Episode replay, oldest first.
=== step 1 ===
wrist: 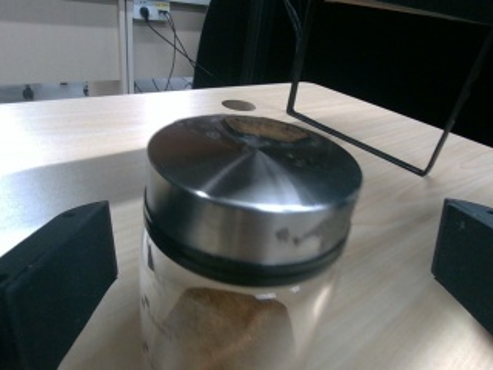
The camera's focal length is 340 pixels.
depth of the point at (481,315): 3.1 inches.
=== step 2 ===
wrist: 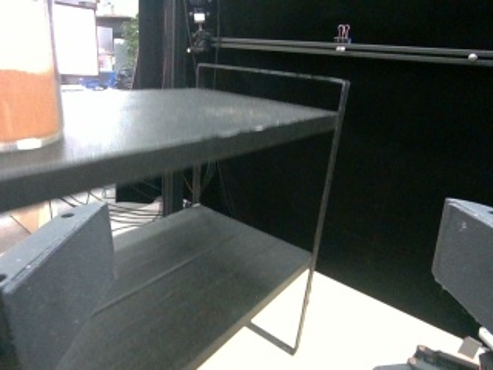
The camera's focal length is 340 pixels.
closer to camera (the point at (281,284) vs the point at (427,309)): The point at (281,284).
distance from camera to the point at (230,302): 11.8 inches.
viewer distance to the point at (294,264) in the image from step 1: 2.8 inches.
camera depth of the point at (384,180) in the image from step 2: 42.7 inches.
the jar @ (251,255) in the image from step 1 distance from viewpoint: 2.7 inches.
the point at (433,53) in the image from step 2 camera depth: 36.9 inches.
